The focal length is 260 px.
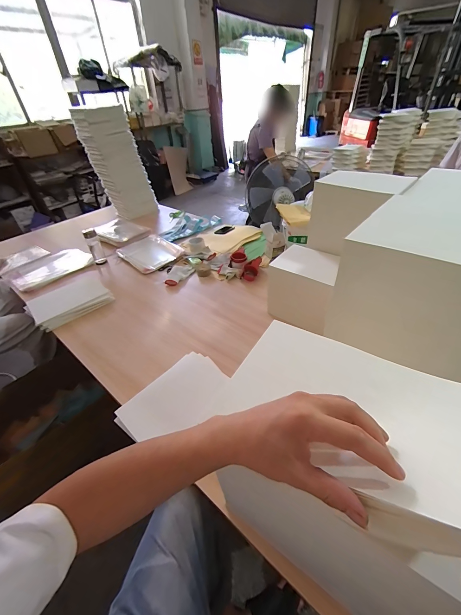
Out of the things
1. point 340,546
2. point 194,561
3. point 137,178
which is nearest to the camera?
point 194,561

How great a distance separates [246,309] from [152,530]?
763 millimetres

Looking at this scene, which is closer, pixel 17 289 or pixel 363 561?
pixel 363 561

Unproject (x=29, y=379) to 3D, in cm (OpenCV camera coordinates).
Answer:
(-98.5, 35.4, 128.5)

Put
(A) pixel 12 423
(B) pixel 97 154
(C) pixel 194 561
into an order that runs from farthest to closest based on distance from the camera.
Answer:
(B) pixel 97 154, (A) pixel 12 423, (C) pixel 194 561

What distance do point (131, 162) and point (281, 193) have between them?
1002 millimetres

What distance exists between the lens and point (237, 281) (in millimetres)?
1224

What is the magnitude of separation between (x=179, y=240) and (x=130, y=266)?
336 mm

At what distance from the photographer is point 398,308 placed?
516 mm

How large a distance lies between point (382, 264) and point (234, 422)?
42.0 centimetres

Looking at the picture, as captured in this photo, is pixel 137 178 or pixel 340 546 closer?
pixel 340 546

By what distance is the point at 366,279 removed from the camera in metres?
0.530

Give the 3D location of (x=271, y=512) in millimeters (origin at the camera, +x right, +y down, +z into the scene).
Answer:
(105, 532, 680)

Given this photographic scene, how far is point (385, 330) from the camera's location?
0.545 meters

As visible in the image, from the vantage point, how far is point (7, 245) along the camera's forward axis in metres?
1.513

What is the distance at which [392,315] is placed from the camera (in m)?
0.528

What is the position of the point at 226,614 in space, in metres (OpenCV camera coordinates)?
(-0.010, 0.770, 0.656)

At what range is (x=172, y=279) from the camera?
4.003 ft

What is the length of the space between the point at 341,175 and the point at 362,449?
0.892 m

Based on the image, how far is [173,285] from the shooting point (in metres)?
1.229

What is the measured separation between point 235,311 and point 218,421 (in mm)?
840

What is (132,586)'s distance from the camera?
1.561ft

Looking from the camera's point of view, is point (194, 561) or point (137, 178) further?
point (137, 178)
